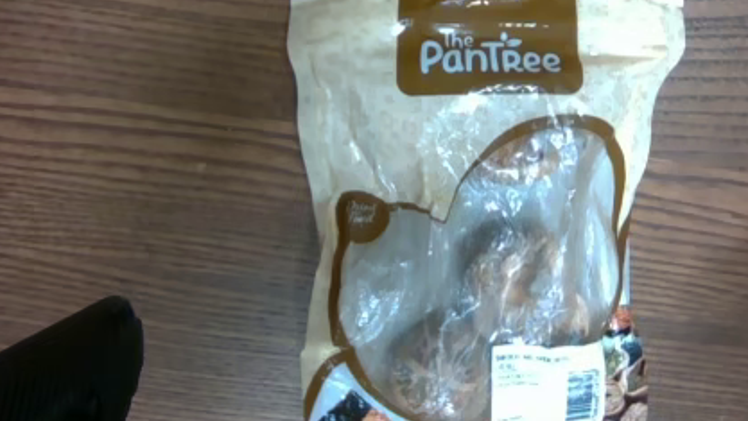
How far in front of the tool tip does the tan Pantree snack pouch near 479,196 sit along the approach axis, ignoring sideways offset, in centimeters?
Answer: approximately 12.0 cm
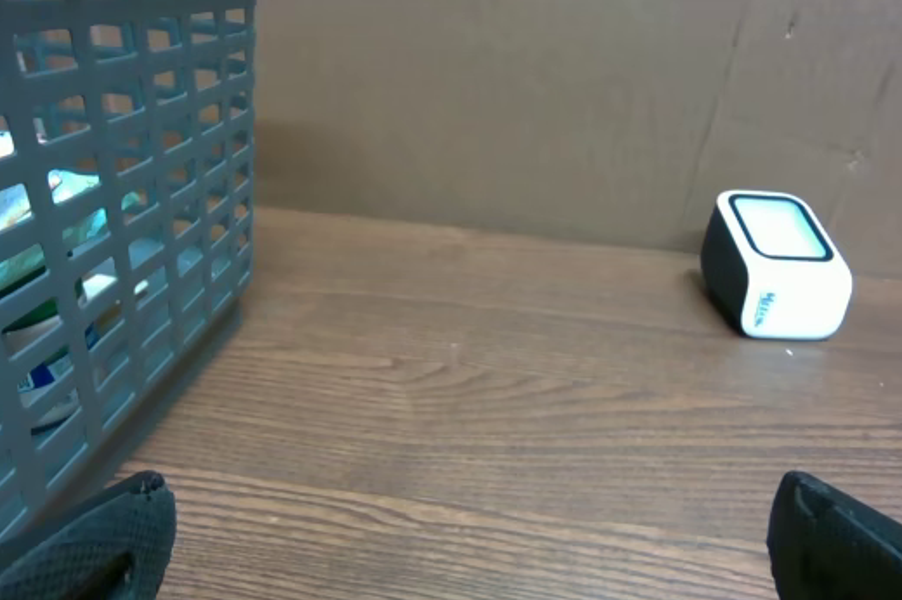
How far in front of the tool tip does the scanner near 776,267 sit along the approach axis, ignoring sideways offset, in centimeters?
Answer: approximately 34.3 cm
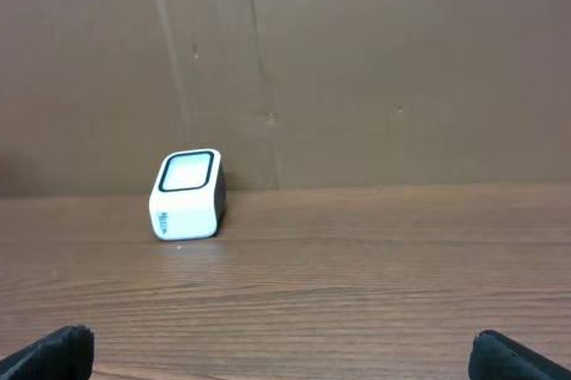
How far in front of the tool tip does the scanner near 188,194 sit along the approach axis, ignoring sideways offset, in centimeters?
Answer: approximately 40.1 cm
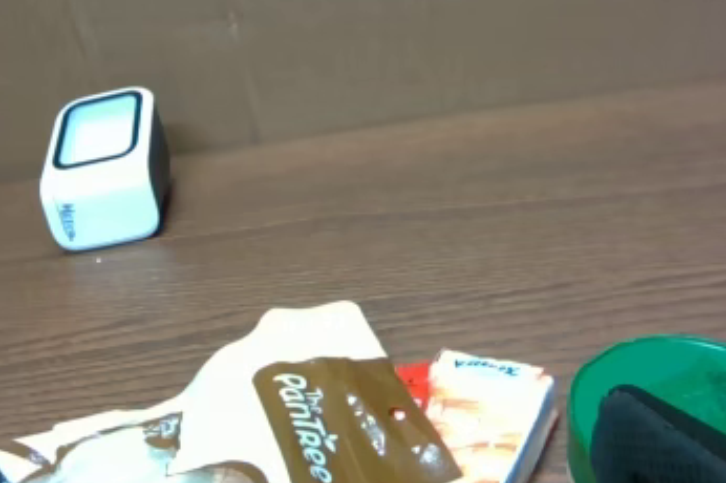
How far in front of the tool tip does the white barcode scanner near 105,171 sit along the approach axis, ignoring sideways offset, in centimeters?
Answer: approximately 39.2 cm
